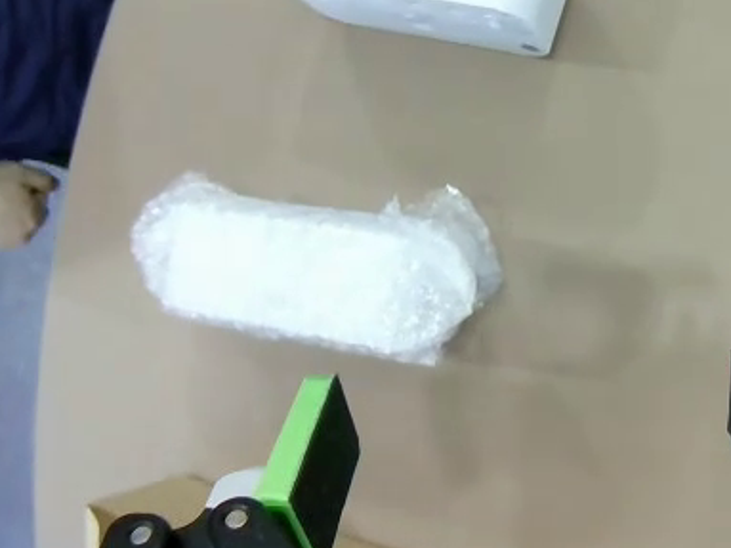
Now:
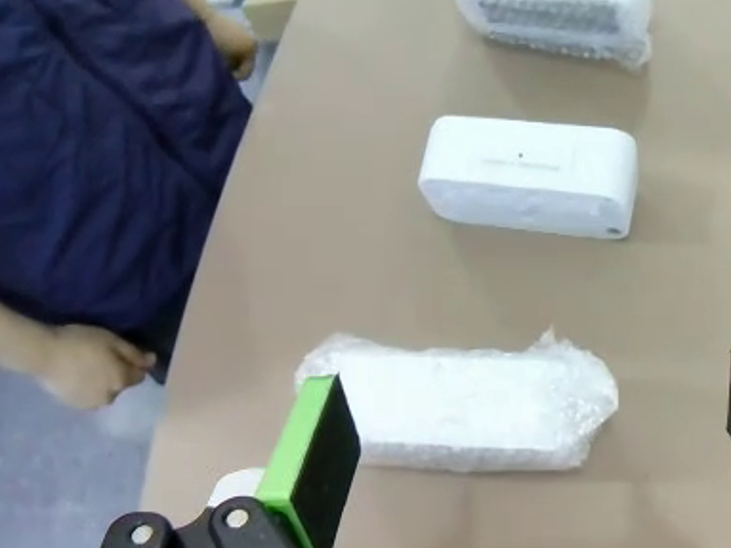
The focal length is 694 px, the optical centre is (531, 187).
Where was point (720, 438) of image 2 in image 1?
[636, 331]
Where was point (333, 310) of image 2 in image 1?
[211, 129]
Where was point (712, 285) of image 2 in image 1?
[655, 128]
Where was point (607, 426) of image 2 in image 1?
[500, 298]
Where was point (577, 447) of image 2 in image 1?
[422, 351]
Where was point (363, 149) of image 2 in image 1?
out of view
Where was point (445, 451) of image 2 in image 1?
[278, 333]
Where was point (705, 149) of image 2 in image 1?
out of view
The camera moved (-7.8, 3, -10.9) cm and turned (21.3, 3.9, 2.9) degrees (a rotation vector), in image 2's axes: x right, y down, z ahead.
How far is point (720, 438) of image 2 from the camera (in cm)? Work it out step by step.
Same point in image 1: (636, 331)
Lens distortion: too large to triangulate
Depth ≈ 39.2 cm
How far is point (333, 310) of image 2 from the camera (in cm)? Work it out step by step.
Same point in image 1: (211, 129)
Lens distortion: too large to triangulate
Depth ≈ 46.8 cm
